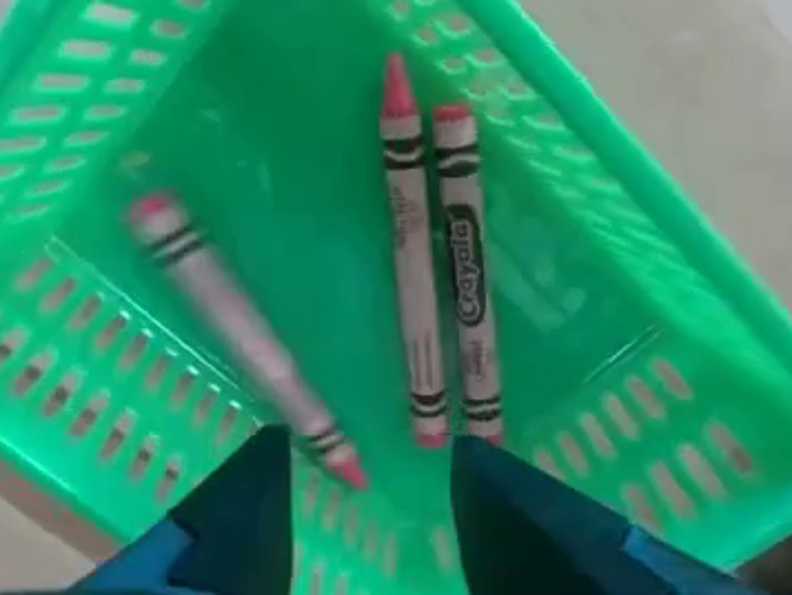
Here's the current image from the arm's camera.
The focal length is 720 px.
<question>If a tool sweeps the stray red crayon @ (x=167, y=234) leftward in the camera image, does the stray red crayon @ (x=167, y=234) get closer to the pink crayon @ (x=404, y=140)?</question>
<answer>no</answer>
<question>Suppose the pink crayon @ (x=404, y=140) leans over sideways onto the stray red crayon @ (x=167, y=234). Which side of the pink crayon @ (x=404, y=140) should be propped, left or right, camera's view?</question>
<answer>left</answer>
